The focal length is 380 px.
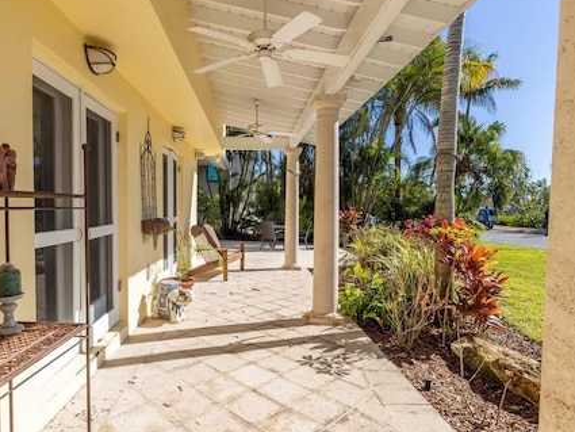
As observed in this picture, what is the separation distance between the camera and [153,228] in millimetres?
4028

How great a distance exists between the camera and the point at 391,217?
14.0m

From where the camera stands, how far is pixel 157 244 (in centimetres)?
468

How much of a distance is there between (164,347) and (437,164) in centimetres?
367

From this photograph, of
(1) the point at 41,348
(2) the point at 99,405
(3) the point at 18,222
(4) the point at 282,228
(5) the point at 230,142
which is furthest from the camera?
(4) the point at 282,228

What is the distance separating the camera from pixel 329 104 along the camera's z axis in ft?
13.8

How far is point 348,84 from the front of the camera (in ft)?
14.6

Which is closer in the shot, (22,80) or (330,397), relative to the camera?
(22,80)

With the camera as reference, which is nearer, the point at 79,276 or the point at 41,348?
the point at 41,348

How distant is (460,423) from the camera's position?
2.33 m

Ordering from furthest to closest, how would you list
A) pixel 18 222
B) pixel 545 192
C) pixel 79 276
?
1. pixel 545 192
2. pixel 79 276
3. pixel 18 222

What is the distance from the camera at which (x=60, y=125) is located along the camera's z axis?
245 cm

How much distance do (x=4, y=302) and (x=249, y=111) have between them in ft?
17.7

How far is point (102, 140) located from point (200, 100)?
130 cm

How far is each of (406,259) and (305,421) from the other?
222 cm

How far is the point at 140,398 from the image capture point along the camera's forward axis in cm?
235

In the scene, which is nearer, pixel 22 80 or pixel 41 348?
pixel 41 348

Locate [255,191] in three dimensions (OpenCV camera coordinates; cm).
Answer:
(-128, -90, 1401)

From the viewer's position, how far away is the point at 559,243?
3.17 ft

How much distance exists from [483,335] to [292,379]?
203 cm

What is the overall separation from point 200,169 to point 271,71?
10891mm

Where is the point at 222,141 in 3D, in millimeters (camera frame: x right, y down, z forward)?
(-1259, -1401, 7035)

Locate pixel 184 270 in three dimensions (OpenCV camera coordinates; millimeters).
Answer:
(-1734, 904, 6083)
